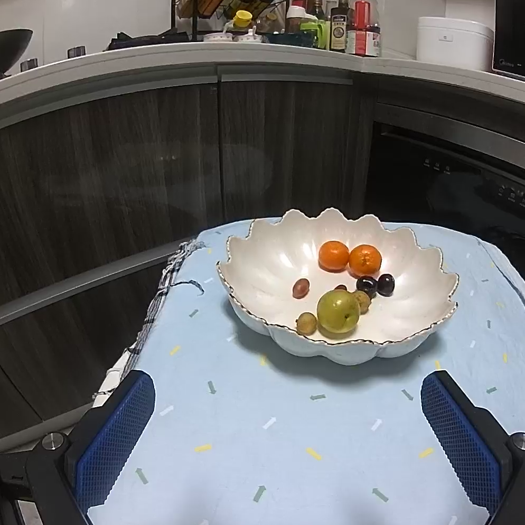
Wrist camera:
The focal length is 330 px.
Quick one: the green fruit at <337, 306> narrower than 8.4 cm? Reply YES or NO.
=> YES
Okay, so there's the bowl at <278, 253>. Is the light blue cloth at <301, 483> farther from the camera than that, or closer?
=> closer
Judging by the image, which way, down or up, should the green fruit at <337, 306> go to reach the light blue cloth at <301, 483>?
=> down
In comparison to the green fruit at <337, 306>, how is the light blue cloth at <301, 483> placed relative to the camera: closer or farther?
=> closer
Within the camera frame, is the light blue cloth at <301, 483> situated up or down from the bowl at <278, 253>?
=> down
